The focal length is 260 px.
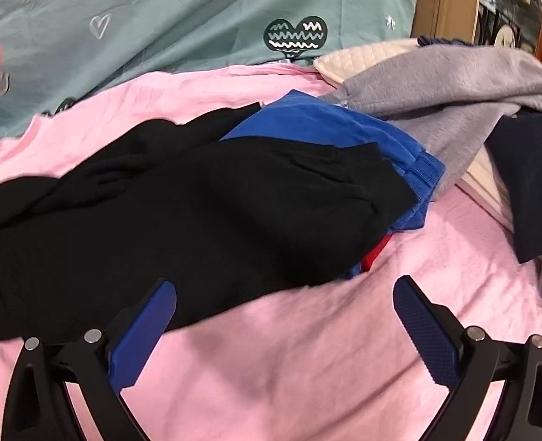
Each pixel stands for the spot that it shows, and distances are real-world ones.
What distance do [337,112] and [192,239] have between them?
19.9 cm

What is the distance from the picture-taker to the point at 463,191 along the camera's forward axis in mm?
303

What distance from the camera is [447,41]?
13.12 inches

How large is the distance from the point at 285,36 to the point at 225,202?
474 millimetres

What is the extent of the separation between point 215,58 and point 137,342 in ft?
1.80

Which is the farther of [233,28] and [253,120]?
[233,28]

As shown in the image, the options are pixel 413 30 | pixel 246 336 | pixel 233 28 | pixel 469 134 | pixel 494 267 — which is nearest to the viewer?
pixel 246 336

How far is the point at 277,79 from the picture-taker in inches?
16.79

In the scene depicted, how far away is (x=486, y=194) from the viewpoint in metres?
0.26

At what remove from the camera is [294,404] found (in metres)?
0.14

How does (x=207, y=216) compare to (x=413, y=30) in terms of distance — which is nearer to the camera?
(x=207, y=216)

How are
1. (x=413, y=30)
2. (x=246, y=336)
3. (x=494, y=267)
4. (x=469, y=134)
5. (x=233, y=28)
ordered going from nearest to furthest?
(x=246, y=336) → (x=494, y=267) → (x=469, y=134) → (x=233, y=28) → (x=413, y=30)

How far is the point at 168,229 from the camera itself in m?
0.24

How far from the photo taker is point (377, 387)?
14.9cm

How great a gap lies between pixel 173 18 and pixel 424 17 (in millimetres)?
754

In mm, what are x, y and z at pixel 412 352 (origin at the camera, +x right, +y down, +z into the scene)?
(109, 105, 165)

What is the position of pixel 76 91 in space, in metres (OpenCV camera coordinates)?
(-0.413, -0.257, 0.385)

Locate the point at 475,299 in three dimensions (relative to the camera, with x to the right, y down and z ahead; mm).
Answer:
(196, 81, 189)

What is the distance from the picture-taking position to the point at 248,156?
23.8 centimetres

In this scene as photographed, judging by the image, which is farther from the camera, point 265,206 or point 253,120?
point 253,120

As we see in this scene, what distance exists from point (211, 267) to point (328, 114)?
7.71 inches

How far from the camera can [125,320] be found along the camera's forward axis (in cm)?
7.8

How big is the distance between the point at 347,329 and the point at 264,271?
0.08 metres
